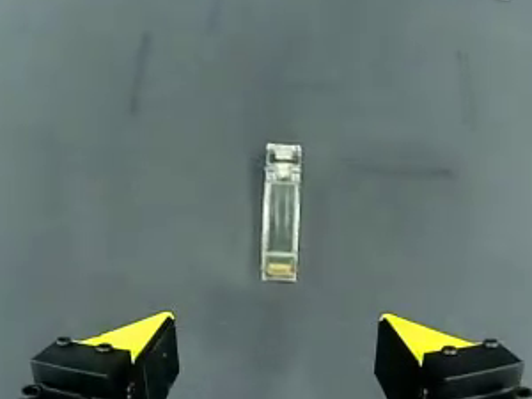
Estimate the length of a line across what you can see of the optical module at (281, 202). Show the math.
Actual size ~ 5.8 cm
Opposite edges: (278, 280), (284, 144)
Size in the image = sqrt((284 - 278)**2 + (280 - 144)**2) = 136 px
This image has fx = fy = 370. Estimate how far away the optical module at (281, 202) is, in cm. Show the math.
Distance from the camera = focal length * actual size / size in the image = 370 * 5.8 / 136 = 15.8 cm
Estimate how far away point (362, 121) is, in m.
0.169
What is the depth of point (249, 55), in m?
0.167
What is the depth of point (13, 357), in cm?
13.5
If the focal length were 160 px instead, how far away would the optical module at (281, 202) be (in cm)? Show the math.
Distance from the camera = focal length * actual size / size in the image = 160 * 5.8 / 136 = 6.8 cm
